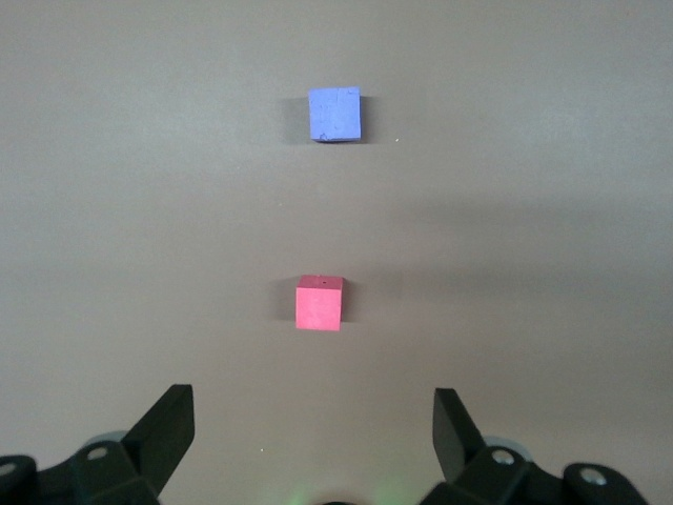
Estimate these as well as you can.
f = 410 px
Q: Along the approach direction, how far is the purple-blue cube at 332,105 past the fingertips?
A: about 0.346 m
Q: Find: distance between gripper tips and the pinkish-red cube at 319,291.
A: about 0.382 m
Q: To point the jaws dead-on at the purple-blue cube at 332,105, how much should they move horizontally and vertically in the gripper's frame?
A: 0.001 m right / 0.215 m up
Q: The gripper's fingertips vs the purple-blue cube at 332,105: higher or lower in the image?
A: lower
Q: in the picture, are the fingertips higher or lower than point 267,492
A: higher
